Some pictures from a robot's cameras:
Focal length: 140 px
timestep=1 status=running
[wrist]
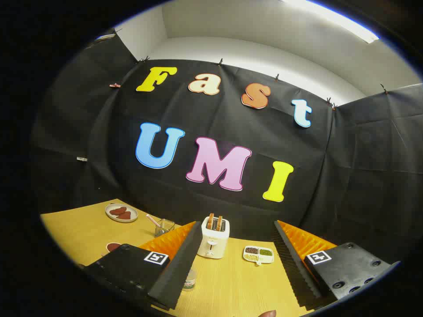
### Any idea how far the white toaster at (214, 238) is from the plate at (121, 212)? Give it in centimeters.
approximately 58.2 cm

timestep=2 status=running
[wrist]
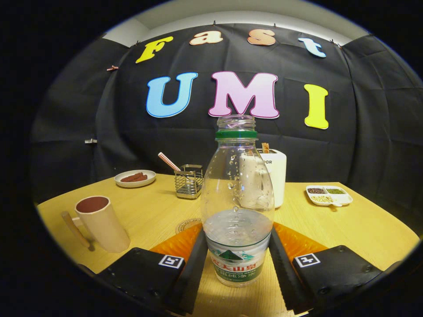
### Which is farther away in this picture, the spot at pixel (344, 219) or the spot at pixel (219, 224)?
the spot at pixel (344, 219)

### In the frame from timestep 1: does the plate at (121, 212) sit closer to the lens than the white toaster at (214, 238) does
no

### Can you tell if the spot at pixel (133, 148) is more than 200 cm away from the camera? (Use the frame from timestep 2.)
no

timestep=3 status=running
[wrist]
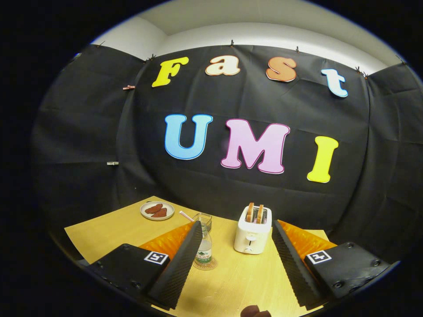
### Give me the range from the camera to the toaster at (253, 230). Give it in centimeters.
approximately 40.8 cm

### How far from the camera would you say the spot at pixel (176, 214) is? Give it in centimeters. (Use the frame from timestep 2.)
approximately 31.4 cm

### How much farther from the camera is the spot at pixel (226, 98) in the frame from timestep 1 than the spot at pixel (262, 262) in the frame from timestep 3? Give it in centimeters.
54.3 cm

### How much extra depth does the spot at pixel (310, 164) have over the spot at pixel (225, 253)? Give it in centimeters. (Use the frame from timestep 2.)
approximately 49.7 cm

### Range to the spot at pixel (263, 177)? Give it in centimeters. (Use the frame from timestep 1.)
approximately 82.3 cm

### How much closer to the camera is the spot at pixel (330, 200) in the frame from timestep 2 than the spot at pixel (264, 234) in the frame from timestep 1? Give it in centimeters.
47.7 cm

